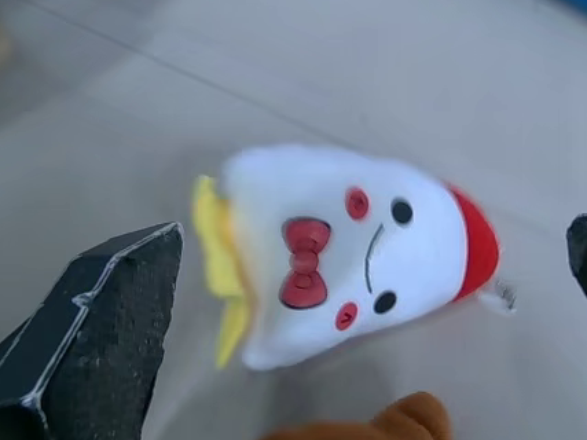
Query: Planning a pinch grasp on the white egg-shaped plush chicken: how wide is it? Report lengths in metres. Return JSON.
Result: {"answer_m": 0.061}
